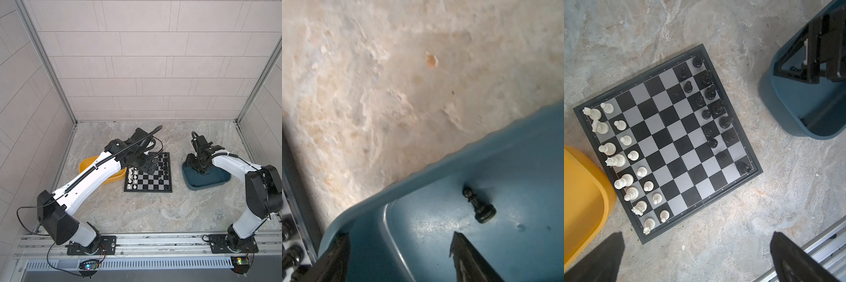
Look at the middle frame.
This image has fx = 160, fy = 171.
closer object to fingertips the black pawn at column 479, row 206 vs the teal tray at column 549, row 146 = black pawn
